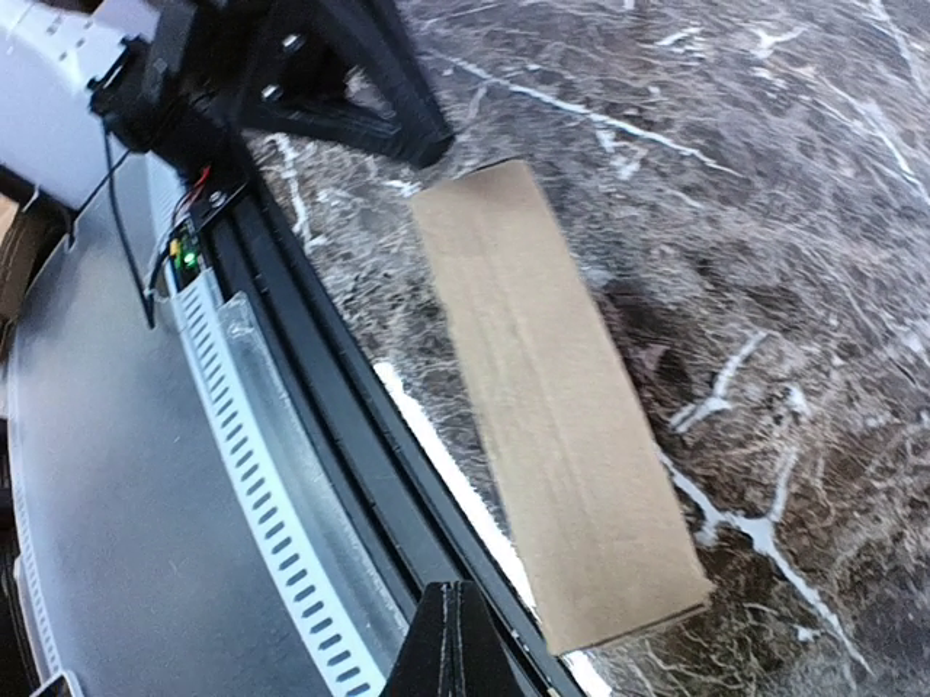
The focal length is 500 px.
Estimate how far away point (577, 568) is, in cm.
13.4
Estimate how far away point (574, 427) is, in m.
0.149
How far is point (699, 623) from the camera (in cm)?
18.7
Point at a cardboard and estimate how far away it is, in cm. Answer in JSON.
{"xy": [602, 537], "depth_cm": 13.5}
